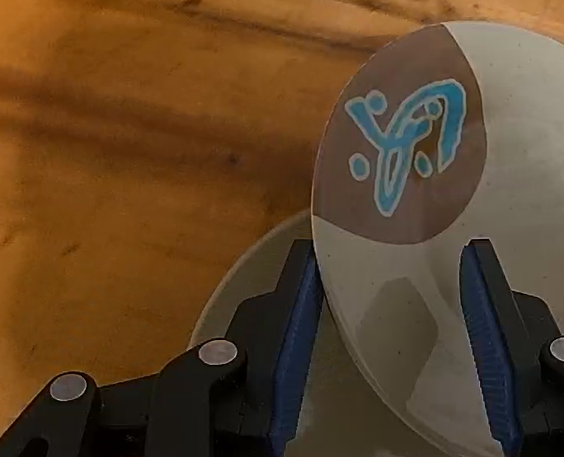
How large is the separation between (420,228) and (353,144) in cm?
3.0

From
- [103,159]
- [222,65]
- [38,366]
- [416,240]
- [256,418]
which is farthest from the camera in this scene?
[222,65]

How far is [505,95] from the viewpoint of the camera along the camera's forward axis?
152mm

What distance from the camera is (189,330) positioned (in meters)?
0.168

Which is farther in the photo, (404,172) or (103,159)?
(103,159)

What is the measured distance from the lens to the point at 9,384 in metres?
0.152

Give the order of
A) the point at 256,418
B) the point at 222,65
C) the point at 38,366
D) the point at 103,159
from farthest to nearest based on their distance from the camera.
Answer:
the point at 222,65, the point at 103,159, the point at 38,366, the point at 256,418

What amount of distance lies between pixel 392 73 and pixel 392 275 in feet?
0.190

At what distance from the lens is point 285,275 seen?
0.111m

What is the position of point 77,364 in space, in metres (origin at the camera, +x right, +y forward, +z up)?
(-0.070, 0.159, -0.048)

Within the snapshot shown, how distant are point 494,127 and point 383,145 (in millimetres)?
45

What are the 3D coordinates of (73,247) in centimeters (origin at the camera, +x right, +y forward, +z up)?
(-7.5, 17.1, -0.9)

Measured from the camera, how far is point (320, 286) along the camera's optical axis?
0.115 meters

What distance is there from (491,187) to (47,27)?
19.6 centimetres

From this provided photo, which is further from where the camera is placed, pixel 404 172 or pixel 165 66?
pixel 165 66

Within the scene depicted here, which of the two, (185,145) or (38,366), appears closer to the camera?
(38,366)

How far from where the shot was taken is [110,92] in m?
0.194

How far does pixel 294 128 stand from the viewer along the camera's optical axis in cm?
20.1

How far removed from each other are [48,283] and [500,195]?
0.510 ft

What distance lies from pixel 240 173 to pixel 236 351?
113 mm

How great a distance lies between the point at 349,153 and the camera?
0.128 meters

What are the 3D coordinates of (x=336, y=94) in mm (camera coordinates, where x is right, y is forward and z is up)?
(23, 209, 57)

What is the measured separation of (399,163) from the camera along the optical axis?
136mm
